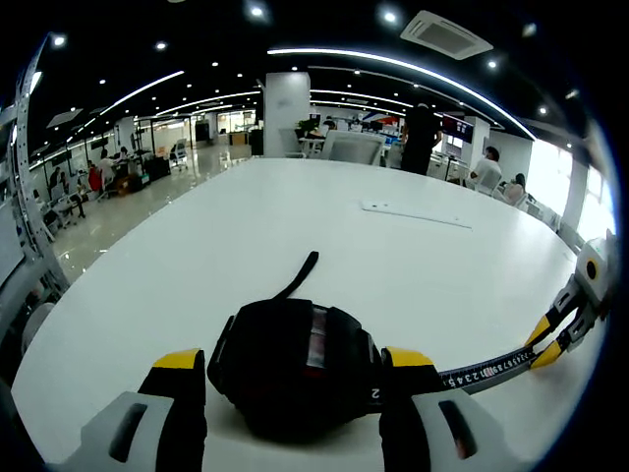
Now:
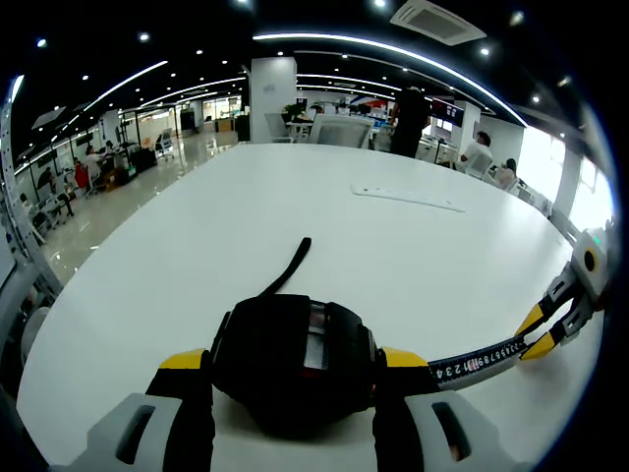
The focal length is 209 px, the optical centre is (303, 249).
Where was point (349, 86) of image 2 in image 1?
[361, 102]
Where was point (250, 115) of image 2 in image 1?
[264, 129]
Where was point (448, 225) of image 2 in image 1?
[455, 241]
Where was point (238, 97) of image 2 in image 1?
[252, 111]
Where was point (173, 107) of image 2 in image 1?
[188, 118]
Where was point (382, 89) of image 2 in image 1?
[394, 106]
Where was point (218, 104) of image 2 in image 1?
[233, 117]
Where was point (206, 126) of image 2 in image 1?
[221, 138]
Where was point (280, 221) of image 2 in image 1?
[288, 234]
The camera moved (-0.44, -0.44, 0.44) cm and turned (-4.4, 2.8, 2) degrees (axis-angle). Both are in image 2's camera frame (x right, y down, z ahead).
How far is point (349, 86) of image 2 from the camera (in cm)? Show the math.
In image 1: (361, 102)
Lens distortion: too large to triangulate
Depth ≈ 464.5 cm
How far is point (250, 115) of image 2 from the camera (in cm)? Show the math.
In image 1: (264, 129)
Lens distortion: too large to triangulate
Depth ≈ 429.4 cm
